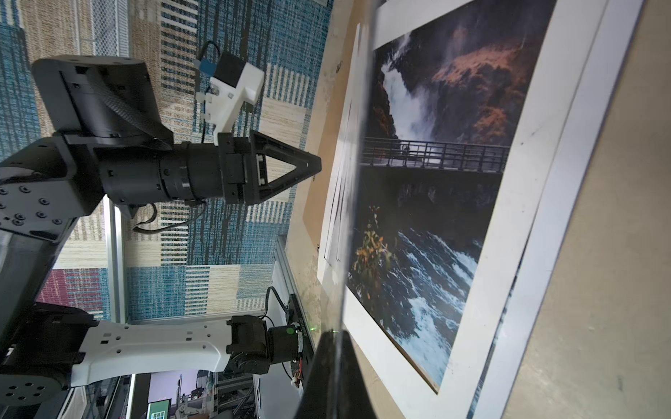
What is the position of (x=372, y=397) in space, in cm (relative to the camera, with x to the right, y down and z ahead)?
(4.4, 20.9, 29.2)

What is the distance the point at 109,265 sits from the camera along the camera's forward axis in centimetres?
57.9

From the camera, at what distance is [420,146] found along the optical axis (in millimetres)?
241

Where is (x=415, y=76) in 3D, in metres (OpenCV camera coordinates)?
(0.083, -0.129, 0.252)

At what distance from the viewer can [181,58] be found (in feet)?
1.634

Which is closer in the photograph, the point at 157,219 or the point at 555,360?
the point at 555,360

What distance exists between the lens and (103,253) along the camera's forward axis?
0.589 m

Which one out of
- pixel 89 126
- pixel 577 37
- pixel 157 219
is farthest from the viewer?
pixel 157 219

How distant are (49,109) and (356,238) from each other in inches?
12.43

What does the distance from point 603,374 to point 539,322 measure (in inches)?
1.21

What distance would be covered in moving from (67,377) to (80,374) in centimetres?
1.1

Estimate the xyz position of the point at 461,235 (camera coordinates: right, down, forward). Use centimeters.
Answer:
(10.2, 1.9, 19.8)

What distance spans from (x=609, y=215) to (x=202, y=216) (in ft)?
2.379

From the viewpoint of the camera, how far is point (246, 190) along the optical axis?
0.773 ft

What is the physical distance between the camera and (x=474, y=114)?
192 millimetres

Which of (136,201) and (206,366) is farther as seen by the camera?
(206,366)

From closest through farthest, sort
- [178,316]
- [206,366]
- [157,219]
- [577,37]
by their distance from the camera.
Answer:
[577,37] → [206,366] → [157,219] → [178,316]

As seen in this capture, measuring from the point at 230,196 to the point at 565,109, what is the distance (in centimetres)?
25.9

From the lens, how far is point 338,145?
410 mm

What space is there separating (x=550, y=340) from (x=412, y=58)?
25.3cm

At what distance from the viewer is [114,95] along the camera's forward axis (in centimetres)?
19.2

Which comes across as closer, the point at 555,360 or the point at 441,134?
the point at 555,360

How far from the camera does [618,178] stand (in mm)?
124
